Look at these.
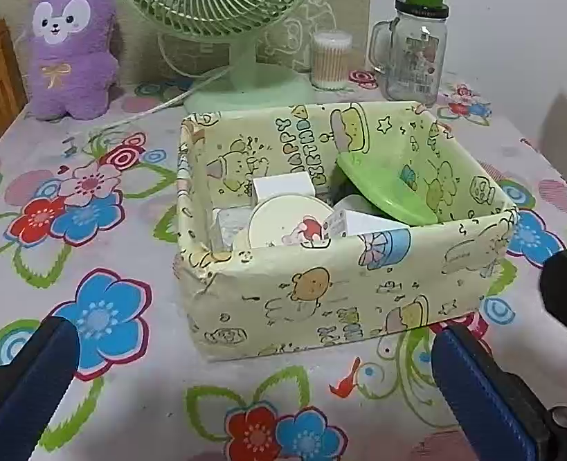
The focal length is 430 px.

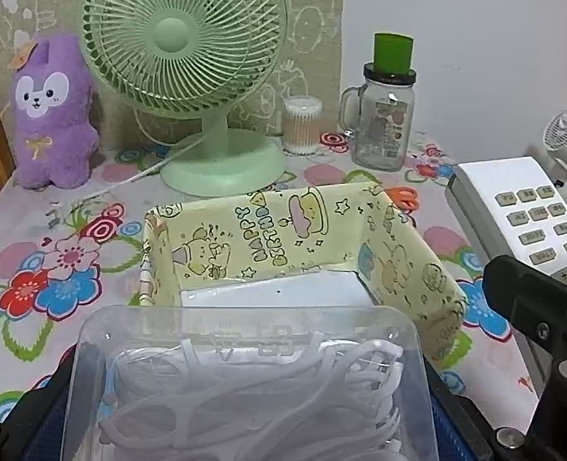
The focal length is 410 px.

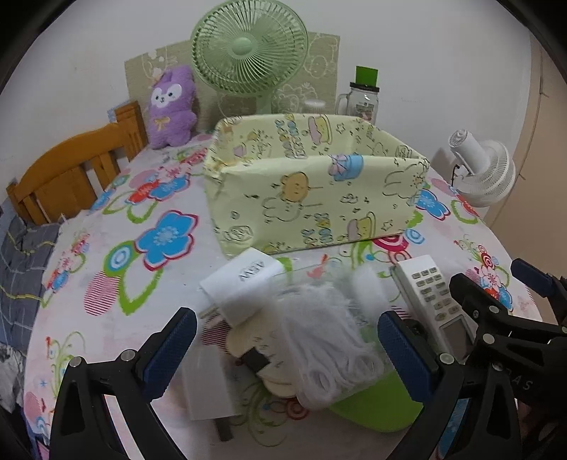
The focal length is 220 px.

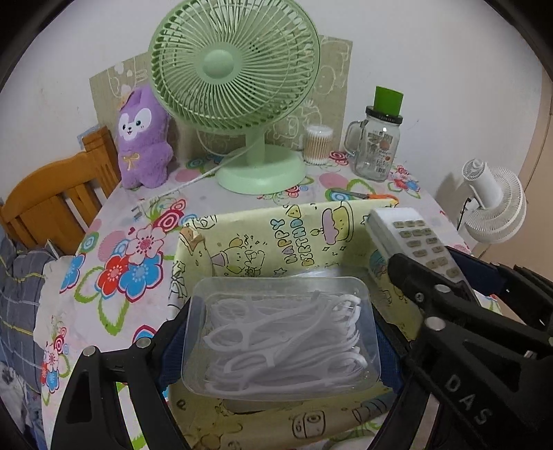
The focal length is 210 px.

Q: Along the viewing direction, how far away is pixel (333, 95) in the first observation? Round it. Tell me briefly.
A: About 0.56 metres.
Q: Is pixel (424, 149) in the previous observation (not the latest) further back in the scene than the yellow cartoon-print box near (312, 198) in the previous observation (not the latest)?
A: Yep.
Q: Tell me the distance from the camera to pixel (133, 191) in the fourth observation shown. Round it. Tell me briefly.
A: I'd estimate 0.37 metres.
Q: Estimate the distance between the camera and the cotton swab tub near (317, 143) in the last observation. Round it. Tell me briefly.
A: 0.39 metres or so.
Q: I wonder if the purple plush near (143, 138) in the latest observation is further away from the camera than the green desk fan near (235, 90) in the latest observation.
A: Yep.
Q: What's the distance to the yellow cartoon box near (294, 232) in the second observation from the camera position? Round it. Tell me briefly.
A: 0.35 metres.
